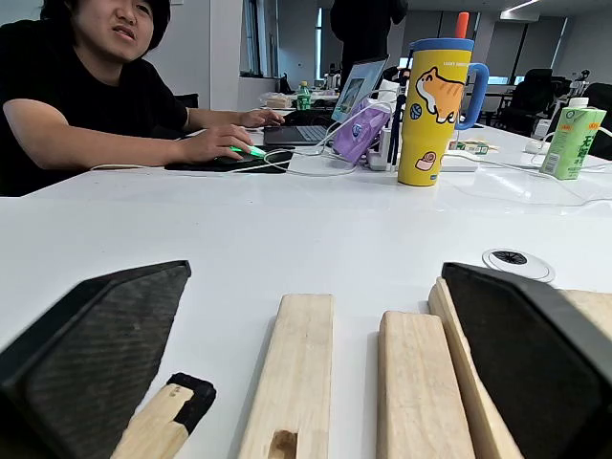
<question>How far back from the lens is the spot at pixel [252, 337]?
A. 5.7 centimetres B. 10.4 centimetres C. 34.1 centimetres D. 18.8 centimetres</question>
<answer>D</answer>
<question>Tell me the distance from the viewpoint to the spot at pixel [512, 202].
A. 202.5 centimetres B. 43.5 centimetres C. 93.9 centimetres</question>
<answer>B</answer>
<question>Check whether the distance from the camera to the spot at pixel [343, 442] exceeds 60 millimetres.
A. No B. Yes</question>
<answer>B</answer>
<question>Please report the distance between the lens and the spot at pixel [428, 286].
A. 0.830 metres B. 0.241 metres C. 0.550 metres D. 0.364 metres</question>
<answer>B</answer>
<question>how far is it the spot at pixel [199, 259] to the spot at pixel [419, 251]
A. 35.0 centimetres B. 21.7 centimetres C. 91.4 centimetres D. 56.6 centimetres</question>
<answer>B</answer>
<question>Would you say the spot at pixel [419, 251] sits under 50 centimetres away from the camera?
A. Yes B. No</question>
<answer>A</answer>
